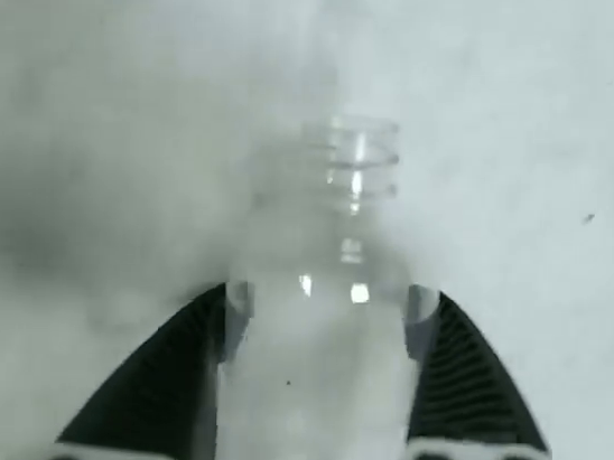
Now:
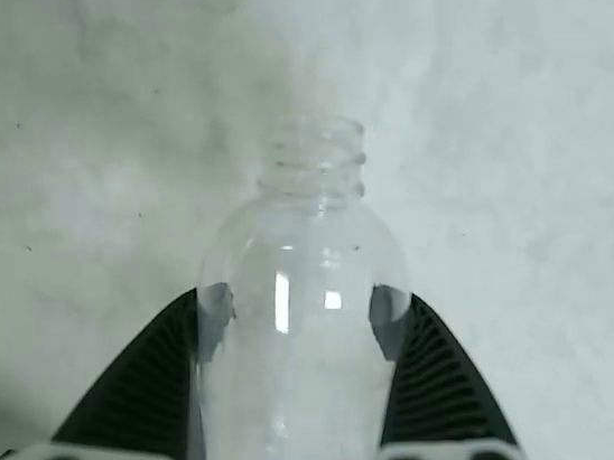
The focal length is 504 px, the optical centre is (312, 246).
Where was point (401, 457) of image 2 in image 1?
on the gripper
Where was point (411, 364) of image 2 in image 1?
on the gripper
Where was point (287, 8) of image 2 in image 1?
[141, 146]
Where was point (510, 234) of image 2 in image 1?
hidden
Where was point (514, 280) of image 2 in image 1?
hidden
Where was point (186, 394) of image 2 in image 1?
on the gripper
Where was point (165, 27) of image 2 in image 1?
[8, 189]
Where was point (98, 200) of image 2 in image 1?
out of view
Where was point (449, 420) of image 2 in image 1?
on the gripper
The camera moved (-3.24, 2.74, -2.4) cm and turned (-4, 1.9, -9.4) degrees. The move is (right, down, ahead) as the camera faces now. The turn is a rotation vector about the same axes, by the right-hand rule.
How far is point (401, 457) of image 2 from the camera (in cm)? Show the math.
Same point in image 1: it moves with the camera, so can't triangulate
Depth by eye ≈ 7.9 cm
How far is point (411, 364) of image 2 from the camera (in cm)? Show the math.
Same point in image 1: it moves with the camera, so can't triangulate
Depth by eye ≈ 10.7 cm
